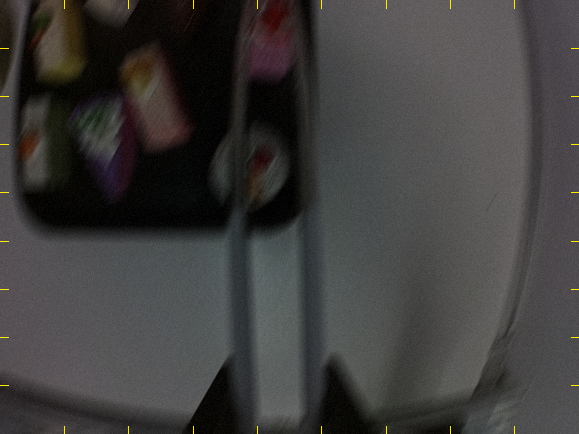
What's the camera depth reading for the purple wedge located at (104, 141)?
0.178 metres

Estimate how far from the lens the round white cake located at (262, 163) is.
0.187 metres

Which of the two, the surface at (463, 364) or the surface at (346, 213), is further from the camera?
The surface at (463, 364)

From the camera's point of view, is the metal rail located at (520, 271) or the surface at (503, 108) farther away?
The metal rail located at (520, 271)

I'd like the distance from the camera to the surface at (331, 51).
0.212 metres

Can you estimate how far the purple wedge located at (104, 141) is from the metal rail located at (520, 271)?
0.420 metres

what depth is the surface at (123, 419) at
0.270 metres

